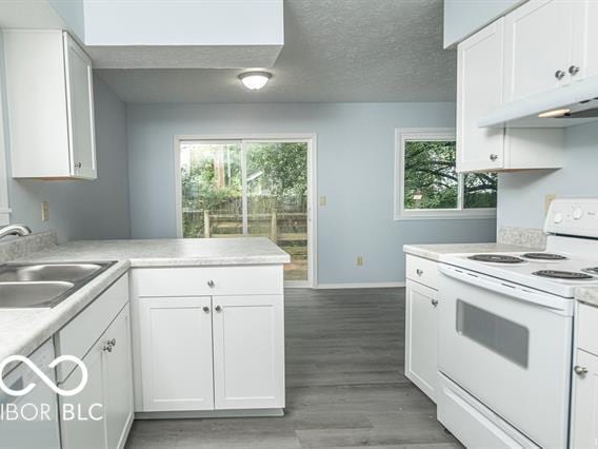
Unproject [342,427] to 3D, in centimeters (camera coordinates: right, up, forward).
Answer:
(22, -104, 200)

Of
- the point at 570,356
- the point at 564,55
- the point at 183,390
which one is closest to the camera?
the point at 570,356

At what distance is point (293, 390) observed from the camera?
236cm

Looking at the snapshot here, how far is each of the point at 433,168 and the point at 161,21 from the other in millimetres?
3948

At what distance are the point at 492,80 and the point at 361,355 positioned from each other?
1971 mm

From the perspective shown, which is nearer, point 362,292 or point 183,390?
point 183,390

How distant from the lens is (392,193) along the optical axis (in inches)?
196

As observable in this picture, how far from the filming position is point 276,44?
2210 millimetres

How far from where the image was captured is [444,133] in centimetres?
502

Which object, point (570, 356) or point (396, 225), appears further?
point (396, 225)

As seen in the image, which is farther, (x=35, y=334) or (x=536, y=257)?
(x=536, y=257)

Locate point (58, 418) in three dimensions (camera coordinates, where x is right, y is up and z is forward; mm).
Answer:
(-662, -534, 1042)

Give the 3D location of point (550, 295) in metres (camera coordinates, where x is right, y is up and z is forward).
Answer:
(0.82, -0.23, 1.29)

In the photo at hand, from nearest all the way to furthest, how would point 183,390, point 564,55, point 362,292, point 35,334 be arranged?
point 35,334
point 564,55
point 183,390
point 362,292

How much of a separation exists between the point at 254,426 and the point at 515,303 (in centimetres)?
138

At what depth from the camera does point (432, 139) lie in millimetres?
5049

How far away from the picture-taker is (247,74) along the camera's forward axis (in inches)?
139

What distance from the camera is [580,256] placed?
5.85 ft

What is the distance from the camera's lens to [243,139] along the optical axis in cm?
481

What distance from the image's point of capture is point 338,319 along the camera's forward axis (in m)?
3.70

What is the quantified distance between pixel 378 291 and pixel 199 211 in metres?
2.45

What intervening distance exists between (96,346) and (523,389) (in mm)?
1532

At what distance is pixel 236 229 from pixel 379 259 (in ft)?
6.17
